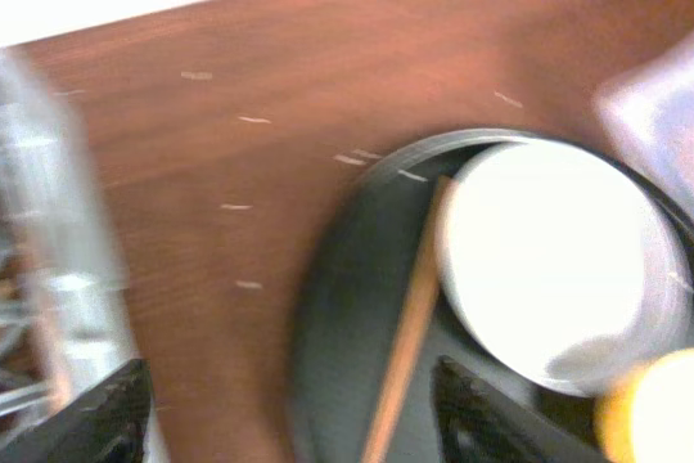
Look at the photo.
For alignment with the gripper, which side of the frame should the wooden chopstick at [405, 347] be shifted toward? Left
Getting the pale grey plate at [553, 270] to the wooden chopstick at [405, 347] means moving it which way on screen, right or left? Left
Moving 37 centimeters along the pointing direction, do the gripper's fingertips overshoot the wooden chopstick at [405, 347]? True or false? True
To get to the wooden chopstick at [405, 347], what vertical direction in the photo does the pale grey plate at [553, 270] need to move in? Down
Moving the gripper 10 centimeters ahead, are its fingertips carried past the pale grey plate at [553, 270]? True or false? False
